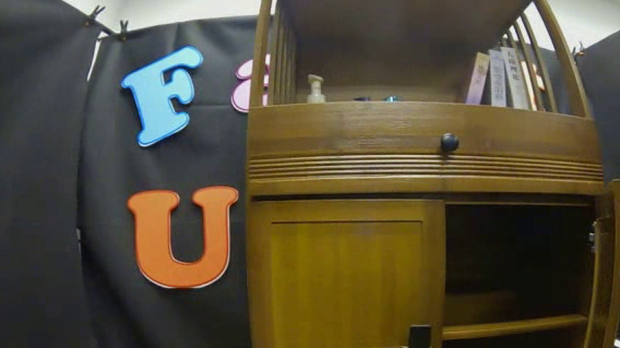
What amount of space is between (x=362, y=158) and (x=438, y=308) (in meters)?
0.271

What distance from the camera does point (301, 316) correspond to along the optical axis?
0.469 meters

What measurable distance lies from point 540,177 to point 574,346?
0.358m

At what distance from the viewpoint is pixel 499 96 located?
72.0 centimetres

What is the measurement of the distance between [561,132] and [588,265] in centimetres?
26.0

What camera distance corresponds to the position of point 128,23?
115.8cm

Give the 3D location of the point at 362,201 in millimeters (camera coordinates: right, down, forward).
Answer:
(75, 43, 490)

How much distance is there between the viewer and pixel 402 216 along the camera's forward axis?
0.479 meters

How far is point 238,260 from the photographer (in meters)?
0.920

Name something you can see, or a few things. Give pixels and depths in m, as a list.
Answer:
- shoe cabinet [424,145]: 0.493 m

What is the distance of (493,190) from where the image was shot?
0.458 m

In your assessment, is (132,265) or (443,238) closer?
(443,238)

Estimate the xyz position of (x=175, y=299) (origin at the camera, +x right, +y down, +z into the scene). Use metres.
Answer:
(-0.398, 0.389, 0.892)

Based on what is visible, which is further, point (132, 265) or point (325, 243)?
point (132, 265)

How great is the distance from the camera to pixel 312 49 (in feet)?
3.200

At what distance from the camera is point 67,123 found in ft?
2.905

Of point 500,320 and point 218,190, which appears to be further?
point 218,190

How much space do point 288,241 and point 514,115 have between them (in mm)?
418
